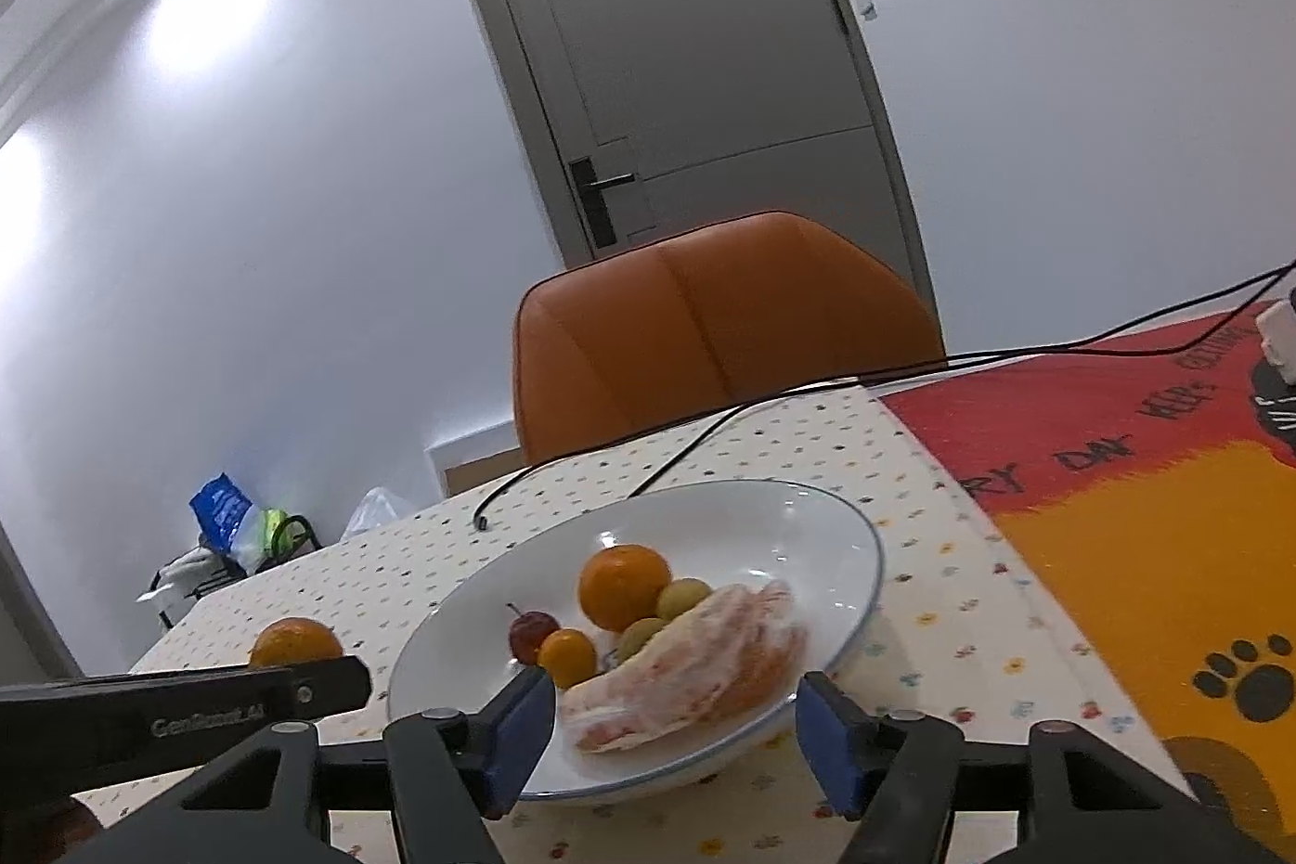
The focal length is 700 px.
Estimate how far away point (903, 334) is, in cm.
71.7
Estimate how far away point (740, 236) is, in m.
0.754
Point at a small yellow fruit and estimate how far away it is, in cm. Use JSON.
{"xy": [571, 660], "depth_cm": 28.0}
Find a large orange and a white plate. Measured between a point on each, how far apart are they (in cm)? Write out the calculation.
Large orange: at (623, 580), depth ≈ 29.9 cm
White plate: at (752, 535), depth ≈ 32.5 cm
Gap in the image plane ≈ 6.2 cm
Depth gap = 32.5 - 29.9 = 2.6 cm
Distance = √(gap in the image plane² + depth gap²) = √(6.2² + 2.6²) = 6.7 cm
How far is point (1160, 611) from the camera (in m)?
0.217
